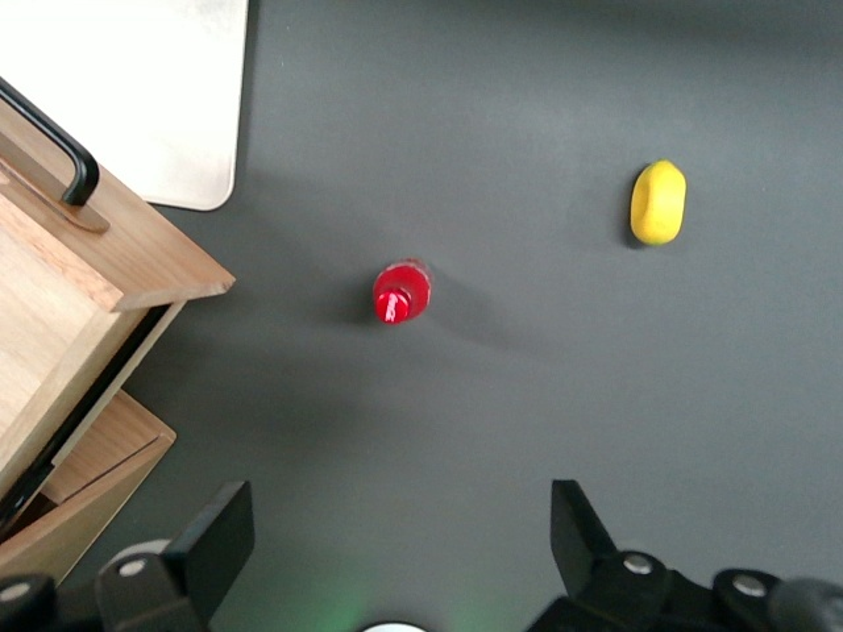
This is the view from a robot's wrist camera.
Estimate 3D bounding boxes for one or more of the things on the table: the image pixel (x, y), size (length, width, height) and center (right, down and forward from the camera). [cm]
- red bottle: [402, 291]; [4.8, 4.0, 19.0]; [-1.5, -3.2, 48.3] cm
- yellow plastic object: [657, 198]; [8.2, 4.2, 5.1]; [24.1, -11.9, 52.3] cm

